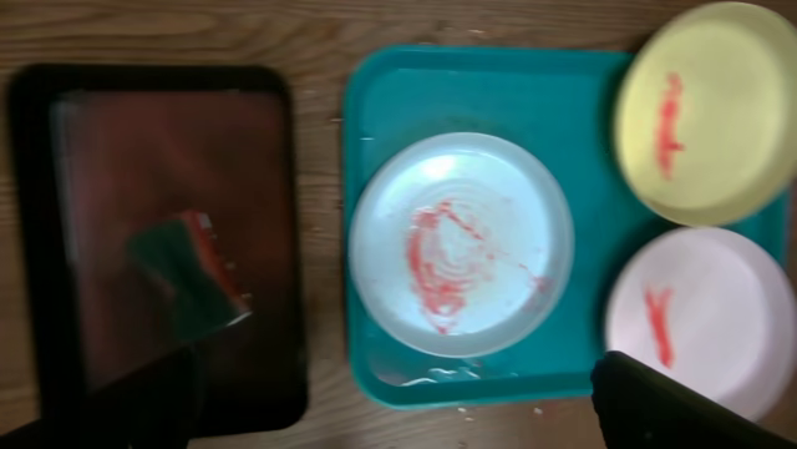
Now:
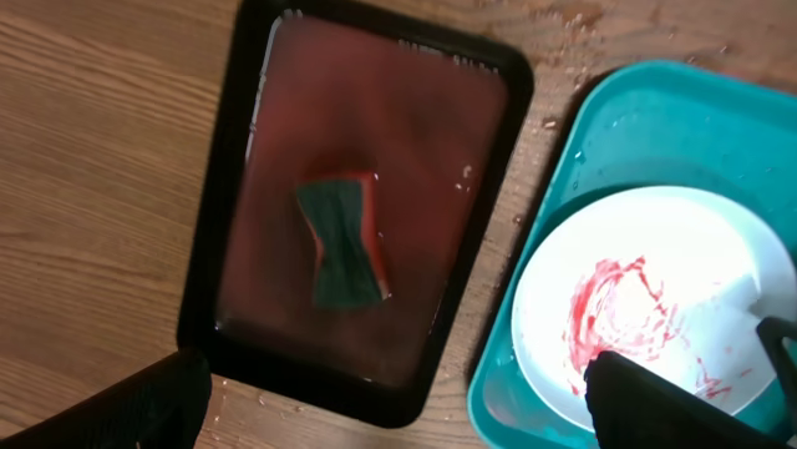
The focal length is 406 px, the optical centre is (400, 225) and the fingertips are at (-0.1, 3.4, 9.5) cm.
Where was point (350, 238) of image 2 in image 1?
[189, 269]
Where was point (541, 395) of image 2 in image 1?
[415, 347]
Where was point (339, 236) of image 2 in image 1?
[176, 271]
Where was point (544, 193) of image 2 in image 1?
[345, 176]
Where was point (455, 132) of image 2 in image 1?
[252, 150]
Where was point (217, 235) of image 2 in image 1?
[59, 316]
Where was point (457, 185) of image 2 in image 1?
[271, 192]
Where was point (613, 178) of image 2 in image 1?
[396, 146]
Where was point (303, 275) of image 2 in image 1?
[160, 322]
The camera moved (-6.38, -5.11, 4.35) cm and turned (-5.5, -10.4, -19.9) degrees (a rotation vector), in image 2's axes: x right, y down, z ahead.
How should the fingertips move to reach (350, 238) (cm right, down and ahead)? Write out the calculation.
In image 1: (189, 269)
Lens distortion: small
With the camera's turn undone = (189, 269) rotated by (5.5, 10.4, 19.9) degrees = (278, 172)
Shift in x = 278 - 350 = -72 px
Pixels from centre = 278 - 400 = -122 px
Depth = (focal length * move right - pixels from centre * move ahead) / shift = (406 * (-6.38) - (-122) * 4.35) / (-72) = (-2590.28 - (-530.7)) / (-72) = -2059.58 / (-72) = 28.6 cm
Right of the camera = (x - centre x) * depth / focal length = (350 - 400) * 28.6 / 406 = -3.5 cm
Down from the camera = (y - centre y) * depth / focal length = (238 - 225) * 28.6 / 406 = 0.9 cm
Offset = (right, down, depth) - fingertips = (-3.5, 0.9, 28.6) - (-0.1, 3.4, 9.5) = (-3.4, -2.5, 19.1) cm
Would closing now pinch that exact spot? no
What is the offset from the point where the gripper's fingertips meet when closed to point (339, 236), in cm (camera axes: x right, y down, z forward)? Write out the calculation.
In image 1: (176, 271)
Lens distortion: small
With the camera's turn undone = (176, 271) rotated by (5.5, 10.4, 19.9) degrees = (267, 170)
Shift in x = 267 - 339 = -72 px
Pixels from centre = 267 - 400 = -133 px
Depth = (focal length * move right - pixels from centre * move ahead) / shift = (406 * (-6.38) - (-133) * 4.35) / (-72) = (-2590.28 - (-578.55)) / (-72) = -2011.73 / (-72) = 27.9 cm
Right of the camera = (x - centre x) * depth / focal length = (339 - 400) * 27.9 / 406 = -4.2 cm
Down from the camera = (y - centre y) * depth / focal length = (236 - 225) * 27.9 / 406 = 0.8 cm
Offset = (right, down, depth) - fingertips = (-4.2, 0.8, 27.9) - (-0.1, 3.4, 9.5) = (-4.1, -2.6, 18.4) cm
Would closing now pinch that exact spot? no
